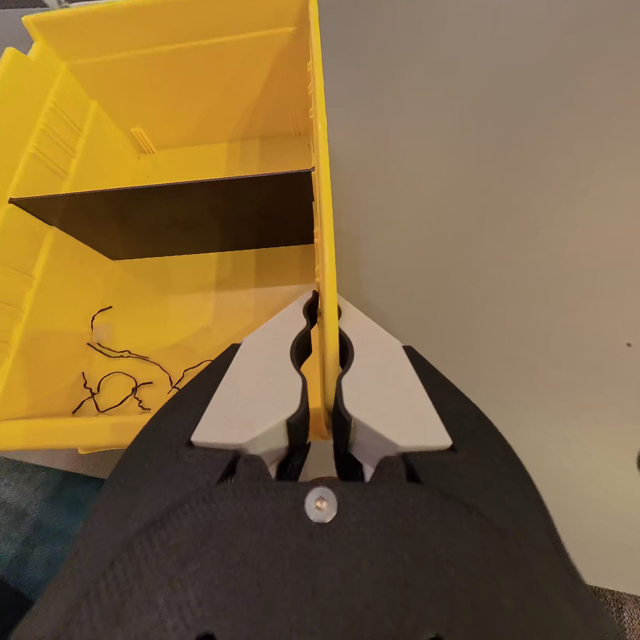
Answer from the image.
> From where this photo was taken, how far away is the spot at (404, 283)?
212 mm
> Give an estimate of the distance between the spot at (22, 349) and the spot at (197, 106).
244 mm
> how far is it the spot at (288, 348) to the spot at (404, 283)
148 mm
